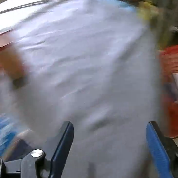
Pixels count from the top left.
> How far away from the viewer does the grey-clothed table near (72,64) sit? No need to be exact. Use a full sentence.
The range from the camera to the grey-clothed table near (72,64) is 27 centimeters.
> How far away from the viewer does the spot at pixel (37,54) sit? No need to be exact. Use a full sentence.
The range from the camera to the spot at pixel (37,54) is 30 centimeters.
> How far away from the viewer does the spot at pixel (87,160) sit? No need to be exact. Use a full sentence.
The range from the camera to the spot at pixel (87,160) is 18 centimeters.
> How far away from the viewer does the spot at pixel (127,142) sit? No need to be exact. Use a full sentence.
The range from the camera to the spot at pixel (127,142) is 19 centimeters.
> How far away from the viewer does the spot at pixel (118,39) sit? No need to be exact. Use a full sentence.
The range from the camera to the spot at pixel (118,39) is 29 centimeters.
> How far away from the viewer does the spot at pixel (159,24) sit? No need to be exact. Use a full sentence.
The range from the camera to the spot at pixel (159,24) is 58 centimeters.
